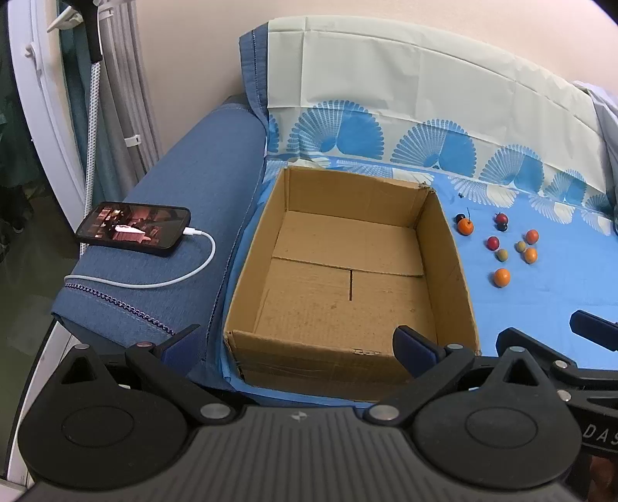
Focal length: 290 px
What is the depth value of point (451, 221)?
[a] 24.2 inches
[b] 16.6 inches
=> a
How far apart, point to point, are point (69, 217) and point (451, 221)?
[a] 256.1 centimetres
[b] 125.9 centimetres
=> b
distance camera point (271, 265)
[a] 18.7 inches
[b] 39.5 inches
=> a
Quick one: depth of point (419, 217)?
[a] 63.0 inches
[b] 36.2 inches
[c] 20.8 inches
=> c
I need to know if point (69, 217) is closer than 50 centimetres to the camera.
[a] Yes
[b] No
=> b
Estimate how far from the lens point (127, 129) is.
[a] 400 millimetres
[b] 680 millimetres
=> b
